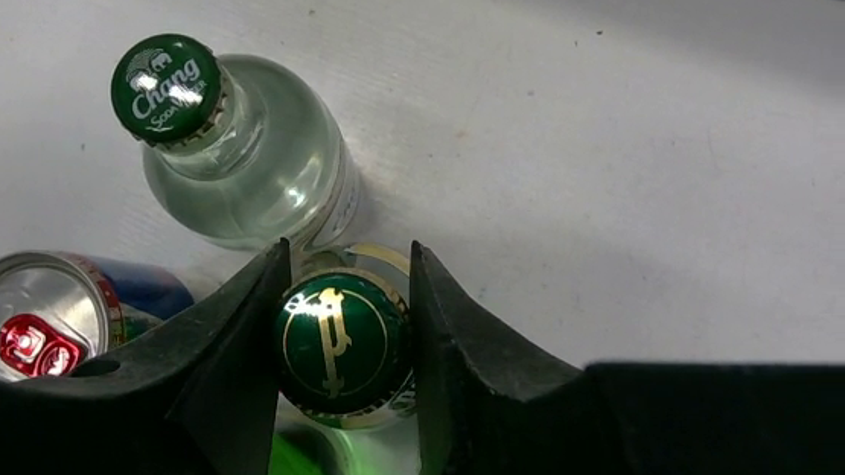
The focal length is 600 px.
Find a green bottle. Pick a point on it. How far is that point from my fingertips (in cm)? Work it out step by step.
Where the fingertips would meet: at (348, 261), depth ≈ 14.9 cm
Green bottle: at (247, 160), depth ≈ 17.3 cm
Forward = object depth - fingertip depth = 17.3 - 14.9 = 2.4 cm
Right of the fingertips ≈ -3.0 cm
Down from the fingertips ≈ -2.6 cm
Total distance = sqrt(forward^2 + right^2 + down^2) = sqrt(2.4^2 + (-3.0)^2 + (-2.6)^2) = 4.6 cm
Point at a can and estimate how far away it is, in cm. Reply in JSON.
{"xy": [34, 312], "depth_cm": 16.9}
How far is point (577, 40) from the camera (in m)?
0.31
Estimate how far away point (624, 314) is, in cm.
27.9
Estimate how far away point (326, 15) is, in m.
0.32
